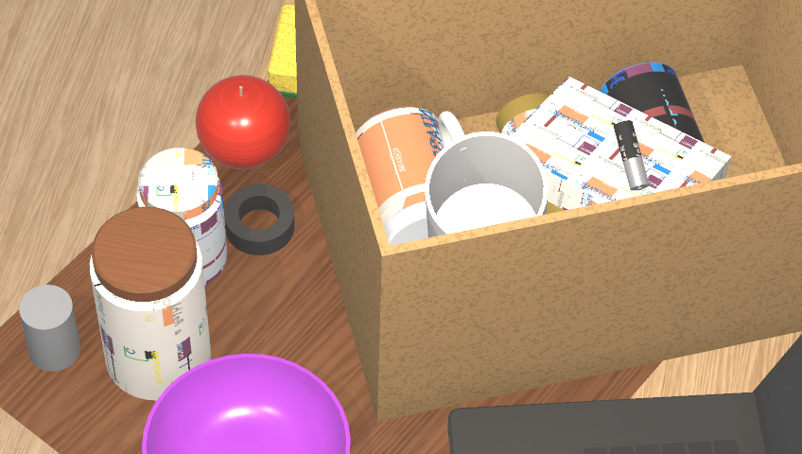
Input: how far away is the jar at (149, 299) from the camera in this shot
Use centimetres. Answer in JSON.
Output: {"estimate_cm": 149}
Input: Is the surface at (248, 68) nearer the camera than the cylinder at (49, 327), or is it the reverse? Answer in JSON.
Output: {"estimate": "cylinder at (49, 327)"}
Input: From where this photo was taken, how far away is the surface at (192, 86)? Use centimetres. Answer in JSON.
Output: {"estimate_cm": 273}
Input: Work out how far the battery at (631, 155) is from the camera's viewpoint. Use centimetres. Answer in JSON.
Output: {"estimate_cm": 158}
Input: I'd like to know the distance between the battery at (631, 155) and the cylinder at (49, 327). Use centimetres. Answer in JSON.
Output: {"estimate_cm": 44}
Input: Could you check if the surface at (749, 82) is closer to the camera than 300 centimeters? Answer in JSON.
Output: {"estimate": true}
Input: How far into the scene is the surface at (777, 53), counting from the camera? Use centimetres. Answer in JSON.
Output: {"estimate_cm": 171}
Input: Report the point-to-point distance between the jar at (149, 299) and the surface at (248, 68). Use centimetres. Answer in JSON.
Output: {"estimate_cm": 128}
